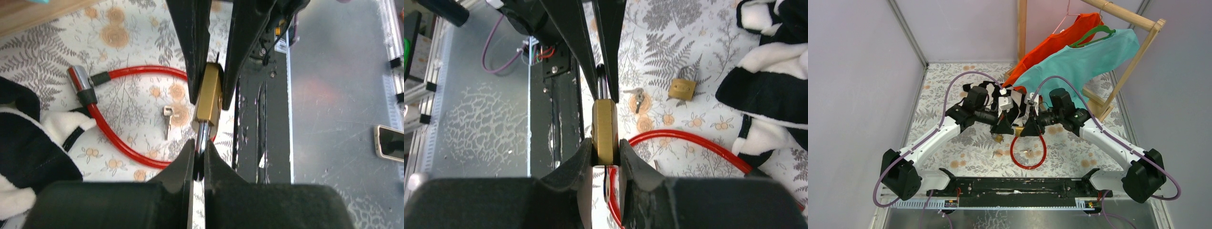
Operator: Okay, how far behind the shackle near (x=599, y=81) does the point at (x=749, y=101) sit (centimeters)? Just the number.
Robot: 12.3
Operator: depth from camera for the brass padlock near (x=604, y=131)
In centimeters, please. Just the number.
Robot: 12.0
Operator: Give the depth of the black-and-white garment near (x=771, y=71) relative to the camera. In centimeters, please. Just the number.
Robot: 24.9
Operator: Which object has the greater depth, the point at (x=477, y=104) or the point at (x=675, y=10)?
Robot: point at (x=477, y=104)
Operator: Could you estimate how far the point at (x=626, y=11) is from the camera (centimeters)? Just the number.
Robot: 42.5
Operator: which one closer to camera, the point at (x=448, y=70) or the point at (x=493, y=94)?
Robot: point at (x=493, y=94)
